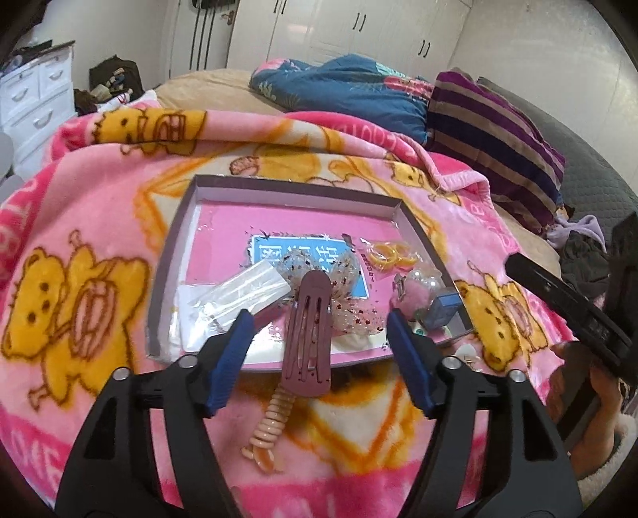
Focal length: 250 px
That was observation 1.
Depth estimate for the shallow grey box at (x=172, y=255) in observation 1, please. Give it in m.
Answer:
approx. 0.203 m
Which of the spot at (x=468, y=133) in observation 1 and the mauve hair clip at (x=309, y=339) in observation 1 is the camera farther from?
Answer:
the spot at (x=468, y=133) in observation 1
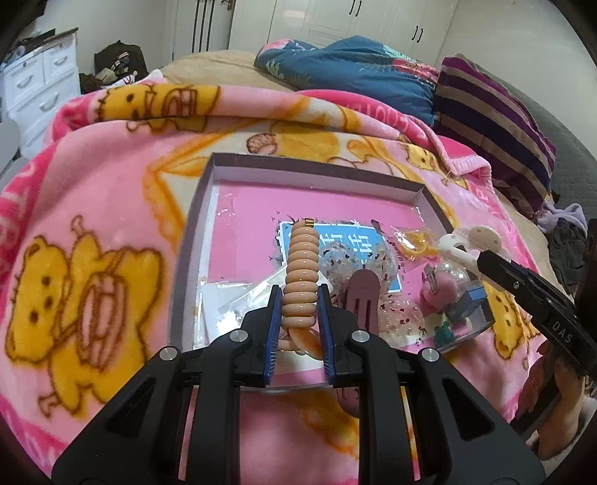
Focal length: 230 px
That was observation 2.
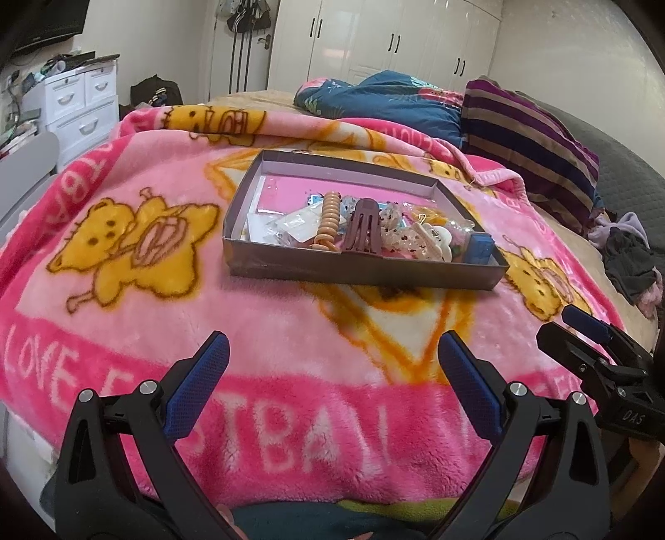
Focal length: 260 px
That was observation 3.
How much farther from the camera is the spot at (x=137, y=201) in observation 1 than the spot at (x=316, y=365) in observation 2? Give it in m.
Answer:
0.103 m
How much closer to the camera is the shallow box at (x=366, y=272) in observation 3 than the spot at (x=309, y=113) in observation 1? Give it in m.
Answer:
0.253 m
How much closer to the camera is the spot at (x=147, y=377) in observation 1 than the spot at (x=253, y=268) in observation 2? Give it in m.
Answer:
0.136 m
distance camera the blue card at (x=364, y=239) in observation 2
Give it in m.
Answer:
approx. 0.249 m
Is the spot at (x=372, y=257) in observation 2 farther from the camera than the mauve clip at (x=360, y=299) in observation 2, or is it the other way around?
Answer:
the spot at (x=372, y=257) in observation 2
